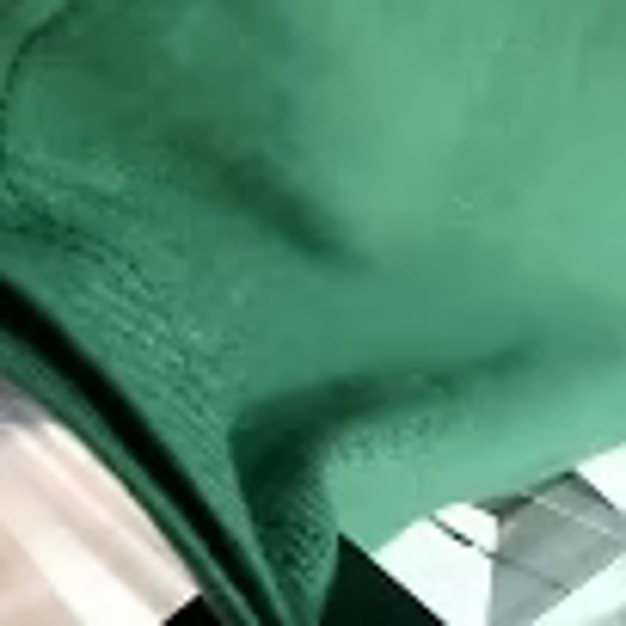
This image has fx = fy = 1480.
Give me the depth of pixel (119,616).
29.2 centimetres

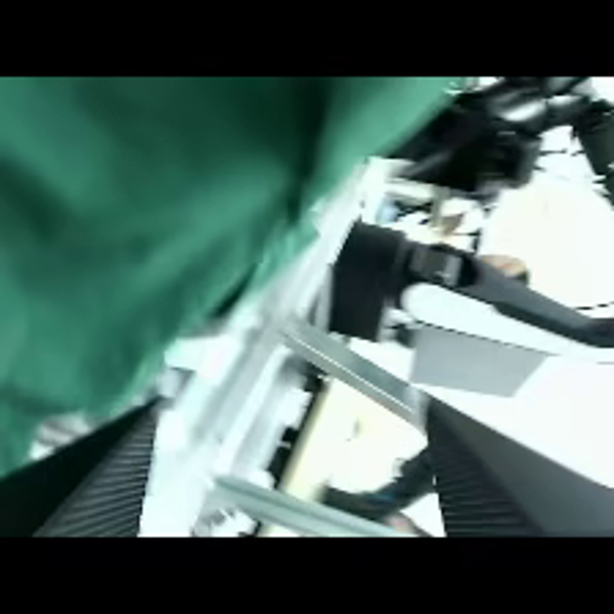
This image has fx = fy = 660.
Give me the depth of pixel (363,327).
77.9 centimetres

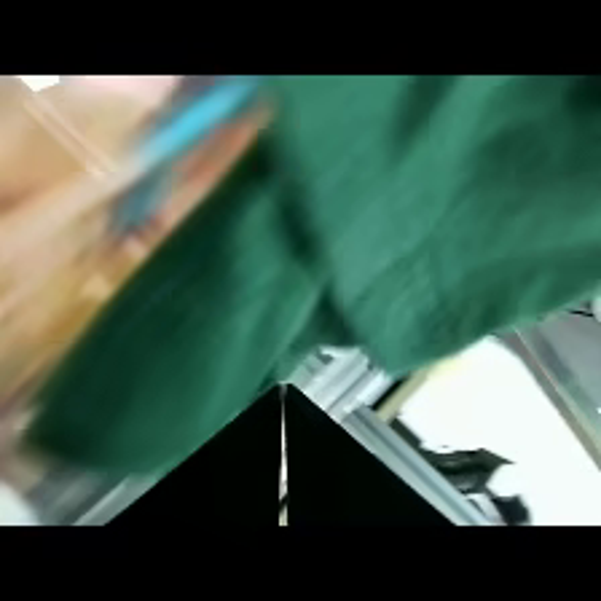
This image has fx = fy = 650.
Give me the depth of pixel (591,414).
47.6 centimetres

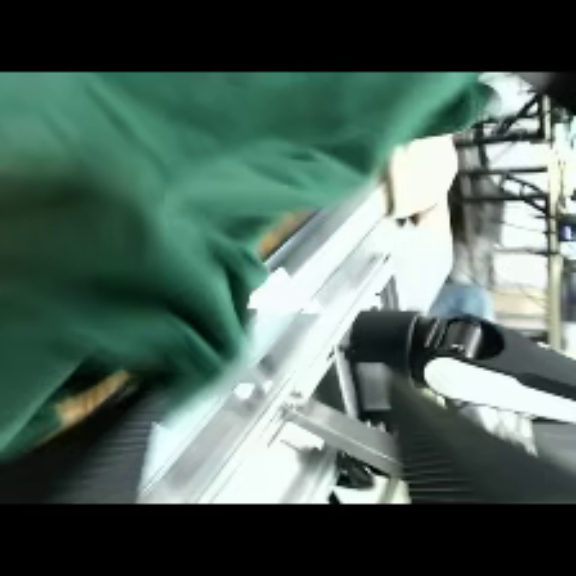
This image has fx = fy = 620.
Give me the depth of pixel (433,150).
88.9 centimetres

